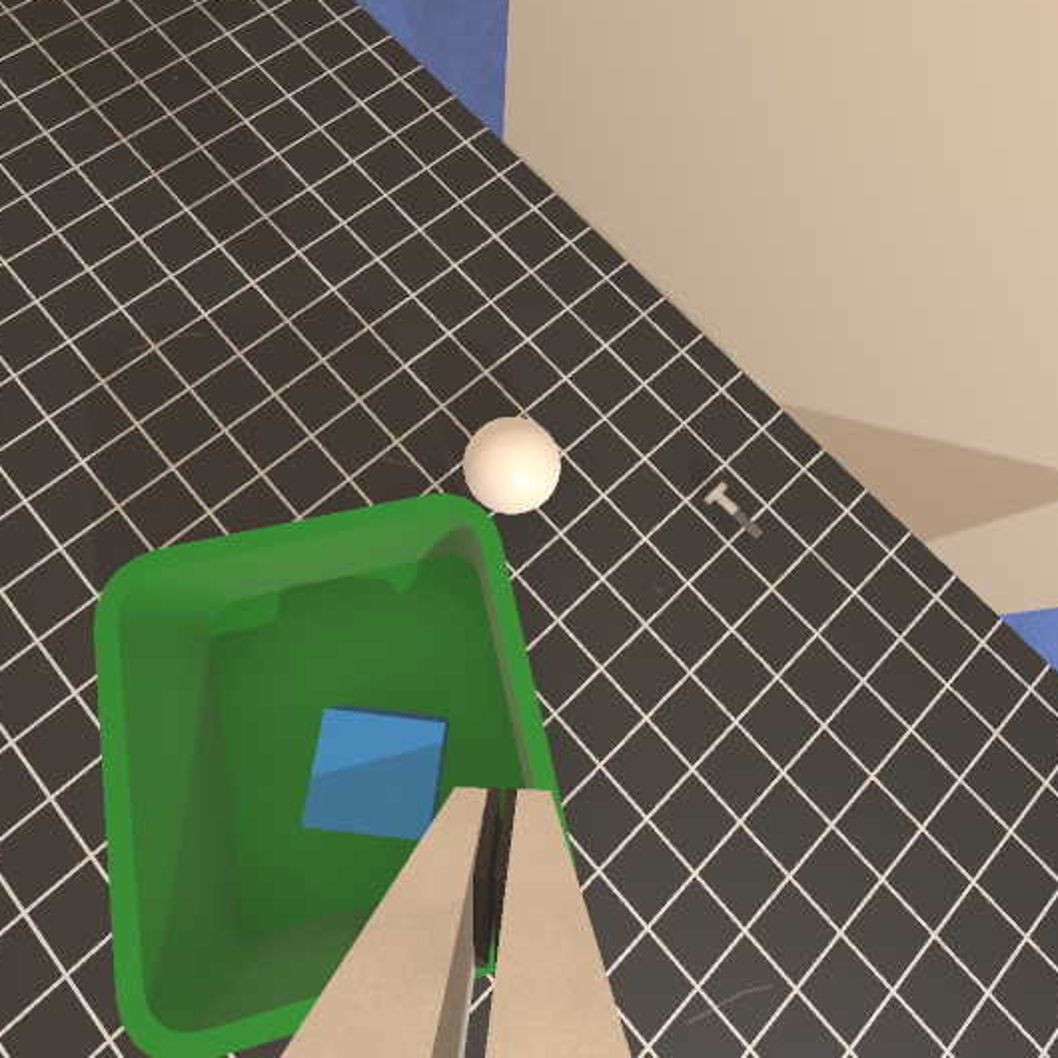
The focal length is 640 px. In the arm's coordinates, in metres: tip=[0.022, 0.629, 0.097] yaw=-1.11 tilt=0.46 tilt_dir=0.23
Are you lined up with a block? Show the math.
Block: pixel (376, 771)
Going straight down, the gripper lands at: (491, 750)
Gap right in the image ≈ -0.041 m
Gap up in the image ≈ -0.004 m
Image right, in the arm's axes = (cos(yaw), sin(yaw)) = (cos(-1.11), sin(-1.11)) = (0.445, -0.896)
Image up, in the arm's axes = (-sin(yaw), cos(yaw)) = (0.896, 0.445)
Move = gap right × image right + gap up × image up = -0.041 × (0.445, -0.896) + (-0.004) × (0.896, 0.445) = (-0.022, 0.035) m
Target = tip + move = (0.022, 0.629) + (-0.022, 0.035) = (0.000, 0.664) m
Distance to move = √((-0.022)² + 0.035²) = 0.041 m
Lined up (within 0.02 m)? 0.041 ≥ 0.02, so no
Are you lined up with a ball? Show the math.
Ball: pixel (512, 466)
Going straight down, the gripper lands at: (491, 750)
Gap right in the image ≈ 0.002 m
Gap up in the image ≈ 0.113 m
Image right, in the arm's axes = (cos(yaw), sin(yaw)) = (cos(-1.11), sin(-1.11)) = (0.445, -0.896)
Image up, in the arm's axes = (-sin(yaw), cos(yaw)) = (0.896, 0.445)
Move = gap right × image right + gap up × image up = 0.002 × (0.445, -0.896) + 0.113 × (0.896, 0.445) = (0.102, 0.048) m
Target = tip + move = (0.022, 0.629) + (0.102, 0.048) = (0.124, 0.677) m
Distance to move = √(0.102² + 0.048²) = 0.113 m
Lined up (within 0.02 m)? 0.113 ≥ 0.02, so no
